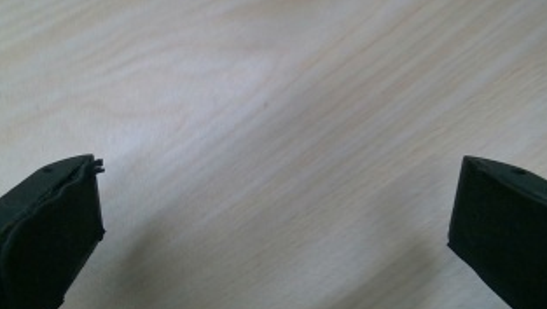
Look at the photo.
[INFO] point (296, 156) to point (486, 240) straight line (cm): 5.5
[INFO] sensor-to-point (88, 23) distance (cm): 13.1
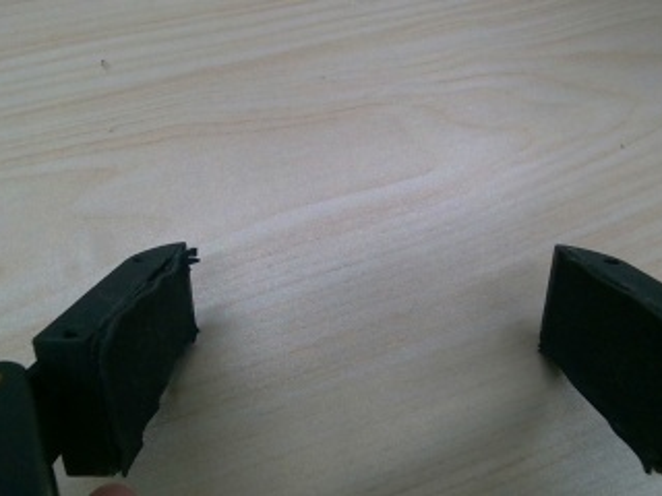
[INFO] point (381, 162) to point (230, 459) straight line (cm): 8.4
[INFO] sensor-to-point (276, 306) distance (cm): 10.7
